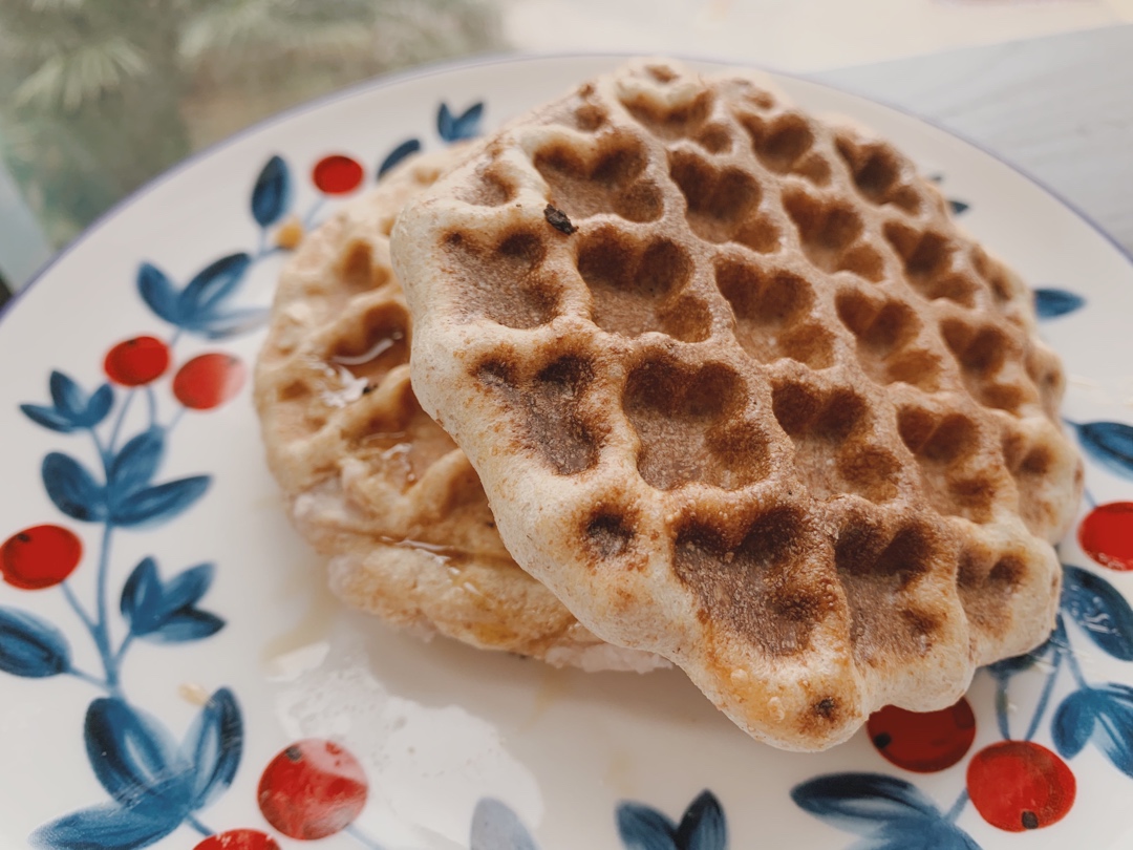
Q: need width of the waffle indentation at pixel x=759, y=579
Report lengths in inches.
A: 0.9 in.
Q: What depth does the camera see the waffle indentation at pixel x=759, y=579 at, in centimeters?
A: 16.5 cm.
